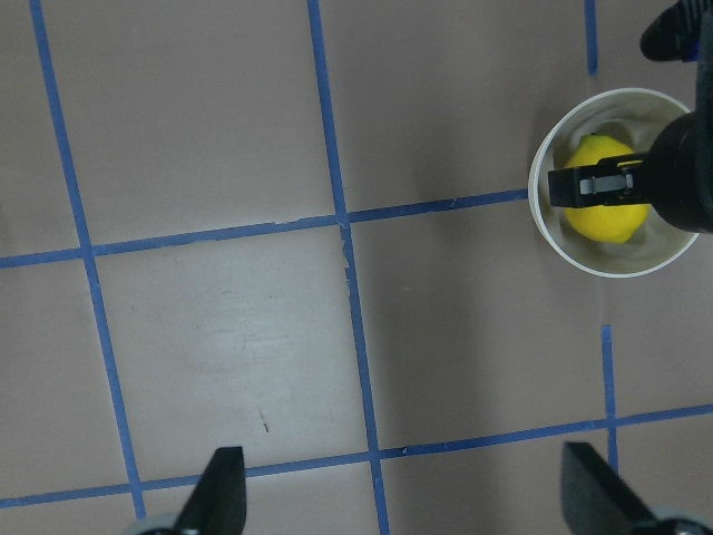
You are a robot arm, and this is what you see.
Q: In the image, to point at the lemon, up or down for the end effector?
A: up
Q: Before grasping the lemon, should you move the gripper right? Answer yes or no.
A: yes
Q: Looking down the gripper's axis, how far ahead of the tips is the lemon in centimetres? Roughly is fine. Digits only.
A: 28
